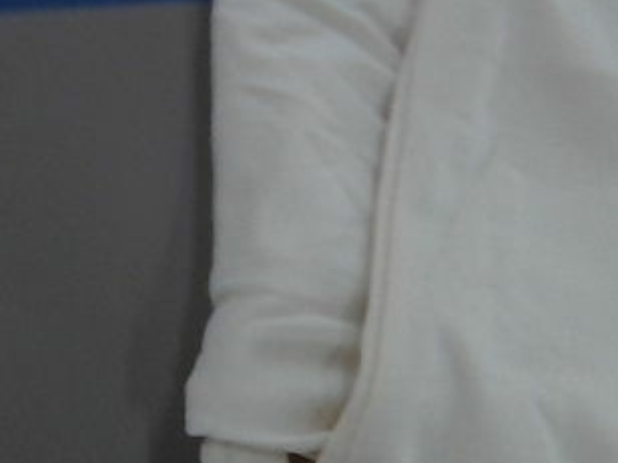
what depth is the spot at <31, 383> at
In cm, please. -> 20.7
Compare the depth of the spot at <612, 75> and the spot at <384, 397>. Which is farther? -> spot at <612, 75>
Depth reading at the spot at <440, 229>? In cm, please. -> 22.4
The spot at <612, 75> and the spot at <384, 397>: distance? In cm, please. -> 10.4
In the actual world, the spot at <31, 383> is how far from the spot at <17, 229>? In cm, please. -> 3.6
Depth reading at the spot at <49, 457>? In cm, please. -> 20.4
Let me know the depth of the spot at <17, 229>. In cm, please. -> 21.5
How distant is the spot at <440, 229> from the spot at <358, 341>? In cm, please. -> 3.5
